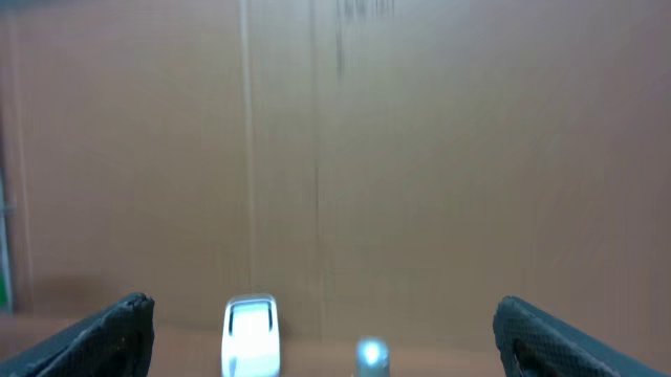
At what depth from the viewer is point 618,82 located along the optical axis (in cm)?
52.5

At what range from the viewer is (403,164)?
1.999ft

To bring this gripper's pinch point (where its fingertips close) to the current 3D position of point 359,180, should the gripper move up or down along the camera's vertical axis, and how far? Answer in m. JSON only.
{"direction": "up", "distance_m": 0.047}

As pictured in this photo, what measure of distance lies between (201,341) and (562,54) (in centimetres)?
82.3

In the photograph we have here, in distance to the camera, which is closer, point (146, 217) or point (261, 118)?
point (261, 118)

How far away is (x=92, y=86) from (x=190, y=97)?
0.836 feet

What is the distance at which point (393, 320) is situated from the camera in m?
0.625

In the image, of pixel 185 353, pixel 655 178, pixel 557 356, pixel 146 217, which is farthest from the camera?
pixel 146 217

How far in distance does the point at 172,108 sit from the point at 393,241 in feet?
1.736

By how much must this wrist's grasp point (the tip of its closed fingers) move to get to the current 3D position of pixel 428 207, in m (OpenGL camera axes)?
(0.170, -0.002, -0.508)

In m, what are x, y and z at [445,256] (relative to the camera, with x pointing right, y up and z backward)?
(0.199, -0.122, -0.600)

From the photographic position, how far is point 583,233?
54.8 centimetres

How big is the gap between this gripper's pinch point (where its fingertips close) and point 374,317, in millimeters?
583

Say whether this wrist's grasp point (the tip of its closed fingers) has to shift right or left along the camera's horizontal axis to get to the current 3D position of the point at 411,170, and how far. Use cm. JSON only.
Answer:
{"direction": "right", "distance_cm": 14.1}

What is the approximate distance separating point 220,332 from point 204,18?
0.647 m

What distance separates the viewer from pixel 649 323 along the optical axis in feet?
1.749

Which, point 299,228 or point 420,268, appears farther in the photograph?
point 299,228

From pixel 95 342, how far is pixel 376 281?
1.946ft

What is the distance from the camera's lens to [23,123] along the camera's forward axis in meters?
0.810

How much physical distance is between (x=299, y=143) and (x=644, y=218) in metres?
0.581

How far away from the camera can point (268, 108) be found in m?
0.662

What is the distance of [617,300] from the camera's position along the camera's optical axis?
1.776ft

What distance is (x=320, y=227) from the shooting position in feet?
2.132

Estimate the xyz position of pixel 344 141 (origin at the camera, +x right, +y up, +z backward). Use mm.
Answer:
(22, 84, -631)

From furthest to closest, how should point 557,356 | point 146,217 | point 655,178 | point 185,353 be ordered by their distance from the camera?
point 146,217 > point 185,353 > point 655,178 > point 557,356

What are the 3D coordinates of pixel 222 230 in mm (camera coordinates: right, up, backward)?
(-225, -90, -698)

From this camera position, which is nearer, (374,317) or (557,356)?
(557,356)
